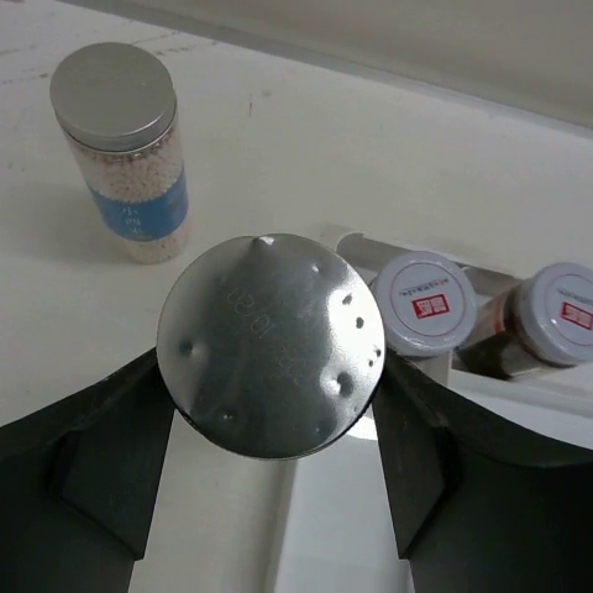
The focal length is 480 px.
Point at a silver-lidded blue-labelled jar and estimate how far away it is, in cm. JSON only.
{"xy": [113, 92], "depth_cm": 22.8}
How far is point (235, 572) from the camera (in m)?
0.30
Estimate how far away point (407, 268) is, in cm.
27.8
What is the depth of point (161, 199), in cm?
28.3
